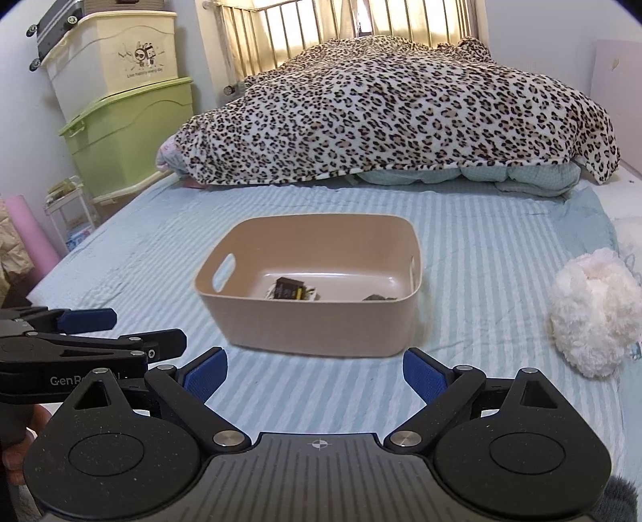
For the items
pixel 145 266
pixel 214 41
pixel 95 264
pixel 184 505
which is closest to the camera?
pixel 184 505

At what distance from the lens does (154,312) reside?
1.690 ft

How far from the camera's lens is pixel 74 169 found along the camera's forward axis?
106.9cm

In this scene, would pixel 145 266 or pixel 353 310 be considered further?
pixel 145 266

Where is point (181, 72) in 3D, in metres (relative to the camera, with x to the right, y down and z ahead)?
(-0.781, -1.187, 1.257)

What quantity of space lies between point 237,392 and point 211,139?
850 mm

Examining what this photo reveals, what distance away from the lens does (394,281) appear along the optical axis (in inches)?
19.64

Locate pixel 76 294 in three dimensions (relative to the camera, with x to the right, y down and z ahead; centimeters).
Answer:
(-64.3, 3.4, 60.1)

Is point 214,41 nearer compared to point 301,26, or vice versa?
point 214,41

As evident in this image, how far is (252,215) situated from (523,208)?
2.343ft

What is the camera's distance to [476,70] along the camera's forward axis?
58.0 centimetres

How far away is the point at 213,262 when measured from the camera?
43.7cm

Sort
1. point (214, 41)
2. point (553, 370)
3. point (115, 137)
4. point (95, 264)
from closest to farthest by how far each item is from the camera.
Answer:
point (553, 370) < point (95, 264) < point (115, 137) < point (214, 41)

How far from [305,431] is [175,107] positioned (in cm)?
157.8

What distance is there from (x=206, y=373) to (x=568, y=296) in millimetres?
392

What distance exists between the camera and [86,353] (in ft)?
0.356

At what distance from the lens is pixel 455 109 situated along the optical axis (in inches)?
23.59

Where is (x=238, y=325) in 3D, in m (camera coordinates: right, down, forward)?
(-0.109, 0.058, 0.389)

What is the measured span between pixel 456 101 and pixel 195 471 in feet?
2.672

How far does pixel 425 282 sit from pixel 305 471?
47.7 centimetres

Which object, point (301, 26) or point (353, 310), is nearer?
point (353, 310)

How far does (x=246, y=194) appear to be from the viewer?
89.3cm

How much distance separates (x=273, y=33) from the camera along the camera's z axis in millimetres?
1555
